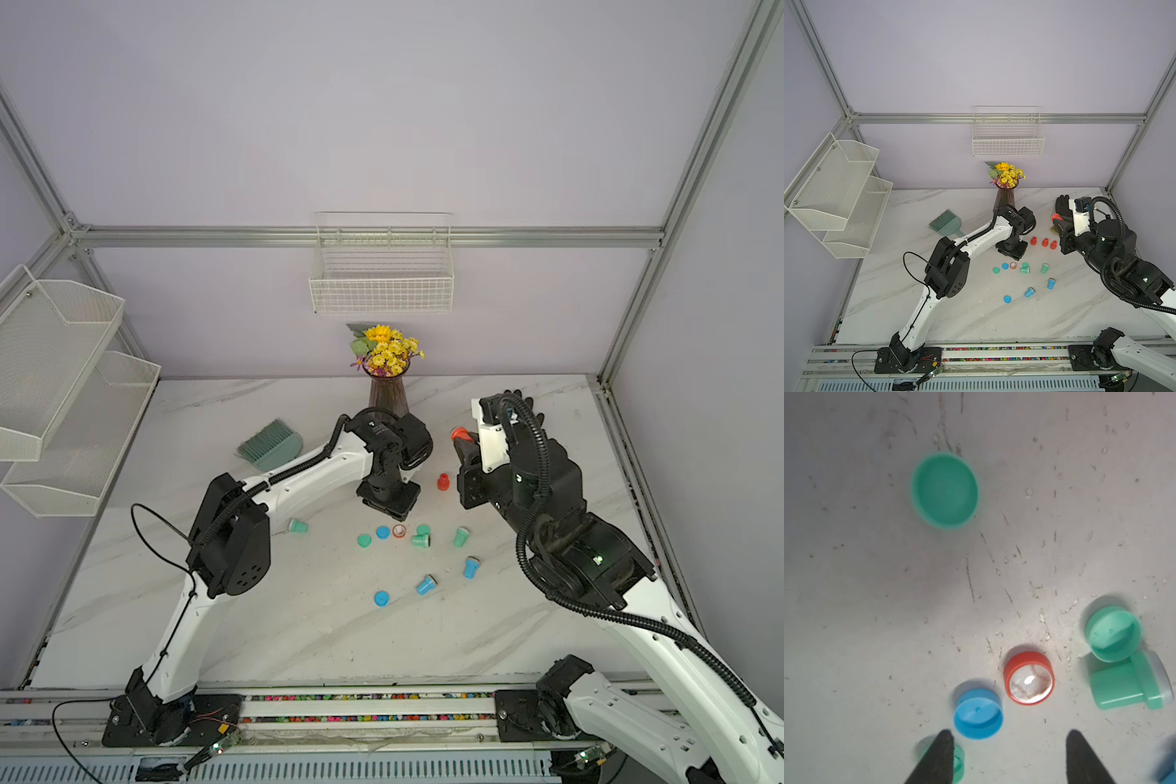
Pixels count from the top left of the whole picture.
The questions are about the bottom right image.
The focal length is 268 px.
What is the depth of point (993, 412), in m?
0.103
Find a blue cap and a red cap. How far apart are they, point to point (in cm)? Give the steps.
Blue cap: pixel (979, 714), depth ~ 14.8 cm
Red cap: pixel (1029, 680), depth ~ 13.6 cm
Gap in the image plane ~ 3.4 cm
Depth gap = 14.8 - 13.6 = 1.2 cm
Straight-line distance = sqrt(gap in the image plane**2 + depth gap**2) = sqrt(3.4**2 + 1.2**2) = 3.6 cm
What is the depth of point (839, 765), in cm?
15.4
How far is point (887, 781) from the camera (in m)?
0.161
